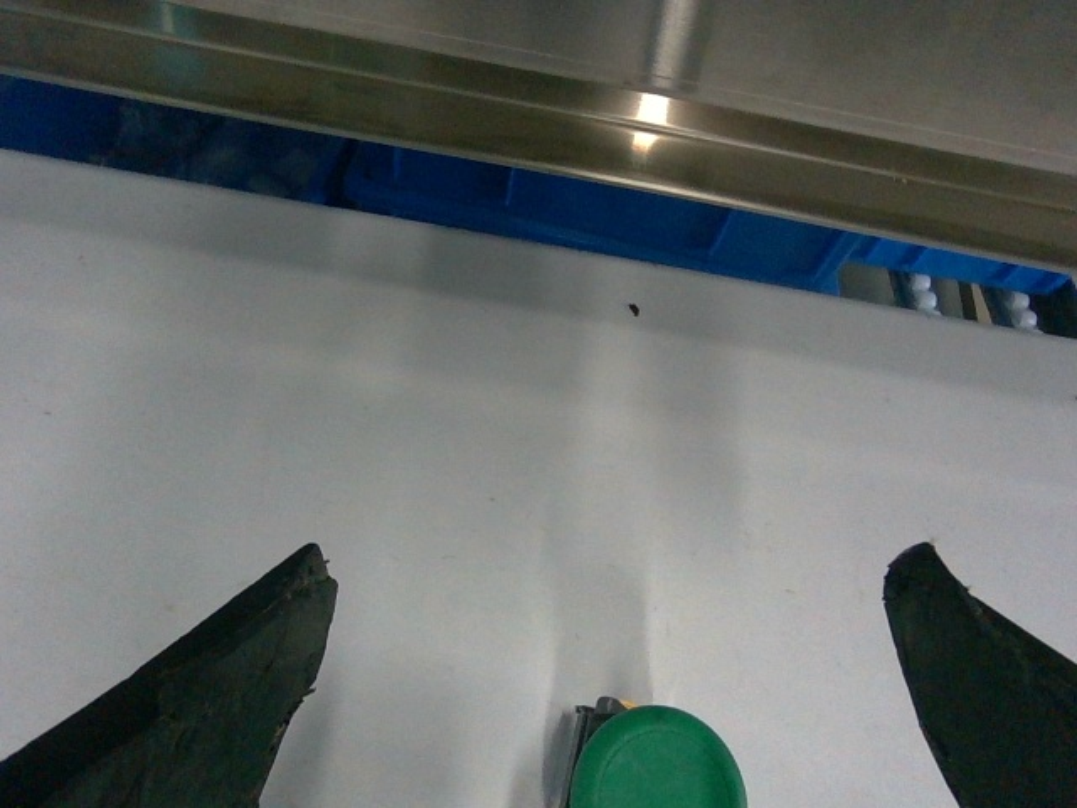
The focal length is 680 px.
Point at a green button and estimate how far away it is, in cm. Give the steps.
Position in the image: (657, 760)
Edge pixels: (579, 756), (732, 756)
Size in pixels = 732 - 579 = 153 px
Physical size ~ 3.2 cm
Depth = focal length * physical size / size in pixels = 680 * 3.2 / 153 = 14.2 cm
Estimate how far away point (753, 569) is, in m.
0.240
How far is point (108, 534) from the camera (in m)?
0.222
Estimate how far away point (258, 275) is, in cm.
27.0
